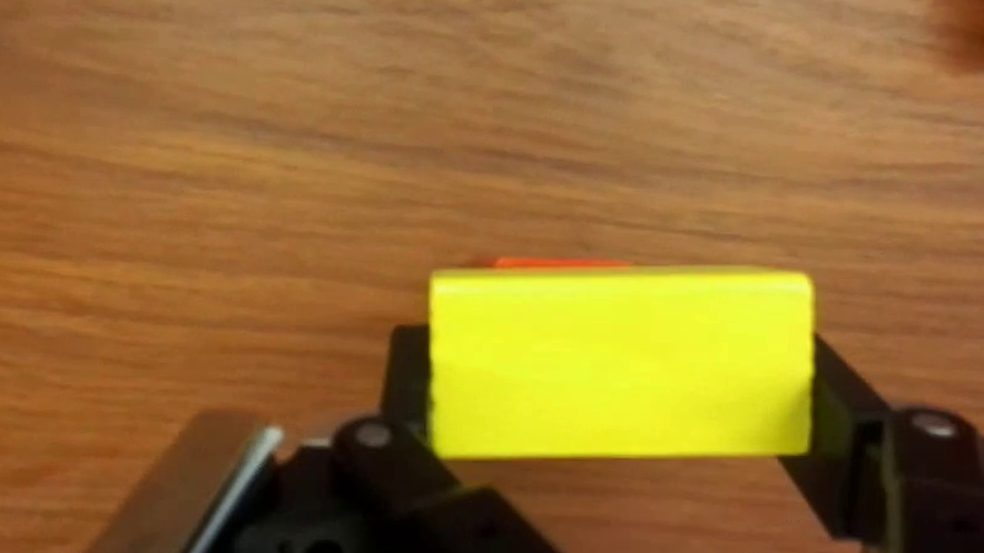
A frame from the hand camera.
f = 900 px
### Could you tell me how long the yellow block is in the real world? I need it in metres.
0.061

